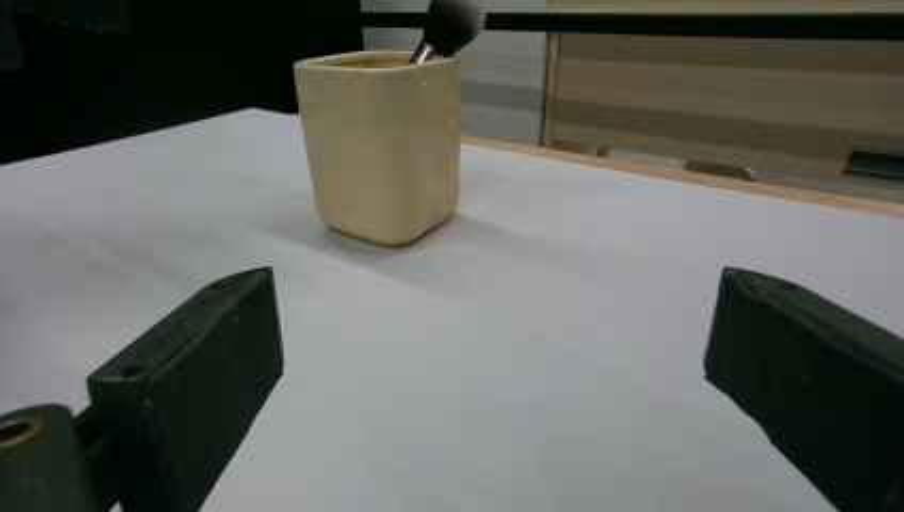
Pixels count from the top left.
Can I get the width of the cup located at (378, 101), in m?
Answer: 0.098 m
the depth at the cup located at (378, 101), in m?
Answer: 0.249 m
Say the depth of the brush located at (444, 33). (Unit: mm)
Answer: 277 mm
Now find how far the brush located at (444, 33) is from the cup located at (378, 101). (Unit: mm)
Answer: 68 mm
